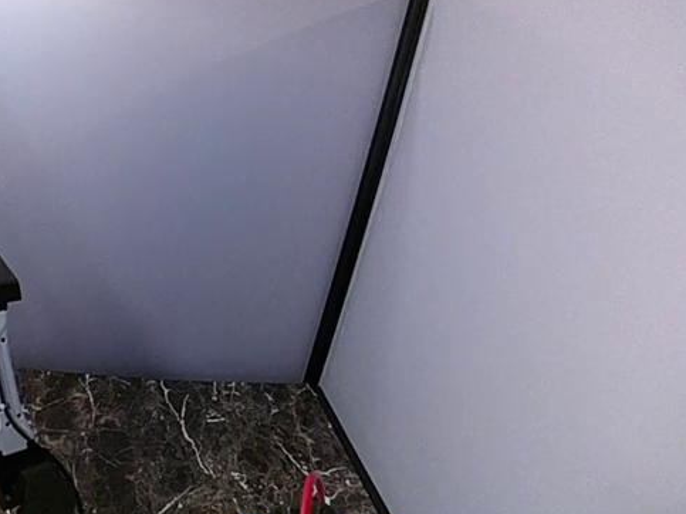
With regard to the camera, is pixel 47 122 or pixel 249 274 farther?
pixel 249 274

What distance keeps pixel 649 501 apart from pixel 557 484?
0.133 metres

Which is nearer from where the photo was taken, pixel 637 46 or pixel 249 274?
pixel 637 46

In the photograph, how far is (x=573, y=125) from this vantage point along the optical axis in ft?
1.879

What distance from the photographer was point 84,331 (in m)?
0.909

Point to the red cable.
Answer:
(310, 504)

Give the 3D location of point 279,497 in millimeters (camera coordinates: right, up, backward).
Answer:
(-103, -406, -748)

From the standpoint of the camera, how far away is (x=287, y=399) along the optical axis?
1043mm

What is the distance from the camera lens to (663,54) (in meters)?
0.447

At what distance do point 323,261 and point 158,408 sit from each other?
1.545 feet

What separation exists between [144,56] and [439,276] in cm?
64.4

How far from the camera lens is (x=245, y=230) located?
0.976 meters

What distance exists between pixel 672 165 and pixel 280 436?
0.815 meters

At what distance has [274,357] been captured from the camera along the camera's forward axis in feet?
3.684

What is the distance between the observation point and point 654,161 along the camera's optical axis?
0.463m

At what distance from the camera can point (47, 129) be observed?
2.449 ft

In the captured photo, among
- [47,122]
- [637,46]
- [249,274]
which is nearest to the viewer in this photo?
[637,46]

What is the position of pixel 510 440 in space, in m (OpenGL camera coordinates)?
(0.231, -0.245, -0.604)
